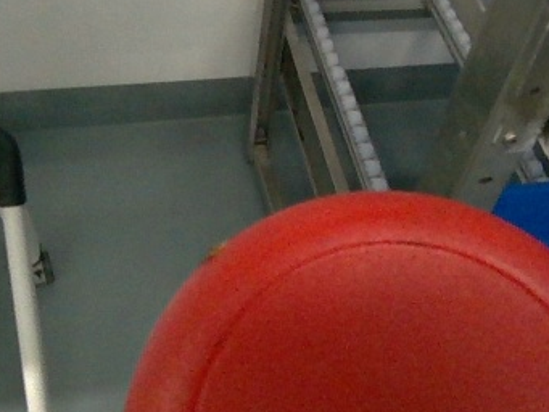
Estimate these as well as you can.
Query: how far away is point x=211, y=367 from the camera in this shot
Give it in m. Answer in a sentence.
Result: Along the camera's viewing axis, point x=211, y=367 is 0.073 meters out.
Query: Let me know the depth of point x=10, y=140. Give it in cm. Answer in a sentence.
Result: Looking through the camera, point x=10, y=140 is about 78.4 centimeters away.
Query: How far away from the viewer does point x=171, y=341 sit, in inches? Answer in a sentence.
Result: Point x=171, y=341 sits 3.0 inches from the camera.
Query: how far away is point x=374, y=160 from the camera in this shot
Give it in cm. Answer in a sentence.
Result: From the lens, point x=374, y=160 is about 105.0 centimeters away.
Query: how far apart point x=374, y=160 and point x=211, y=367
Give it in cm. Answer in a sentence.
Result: The distance separating point x=374, y=160 and point x=211, y=367 is roughly 99.5 centimeters.
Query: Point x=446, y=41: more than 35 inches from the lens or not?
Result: Yep.
